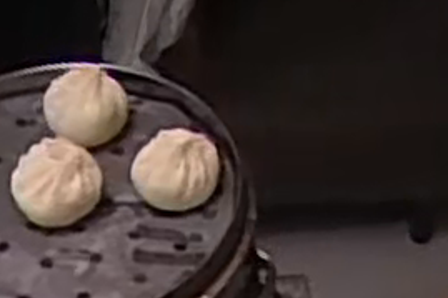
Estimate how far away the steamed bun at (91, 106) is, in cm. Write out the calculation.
Endpoints: (42, 105), (129, 105)
True size ≈ 4.6 cm
Size in pixels = 129 - 42 = 87 px
Focal length ≈ 1140 px
Distance = focal length · true size / size in pixels = 1140 · 4.6 / 87 = 60.3 cm
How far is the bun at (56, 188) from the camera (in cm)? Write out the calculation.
Endpoints: (9, 182), (103, 182)
True size ≈ 4.6 cm
Size in pixels = 103 - 9 = 94 px
Distance = focal length · true size / size in pixels = 1140 · 4.6 / 94 = 55.8 cm
